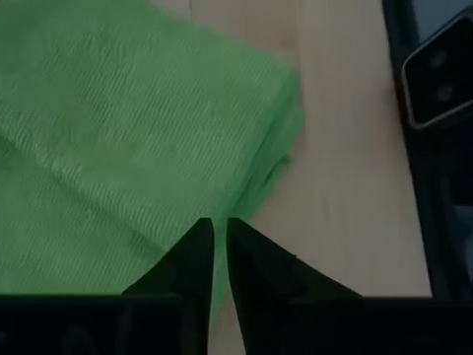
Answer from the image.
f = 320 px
Per the end effector's camera, does it need to go up or down to point at the green towel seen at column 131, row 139?

up

How much does the wrist need to advance for the fingertips to be even with the green towel, in millimeters? Number only.

65

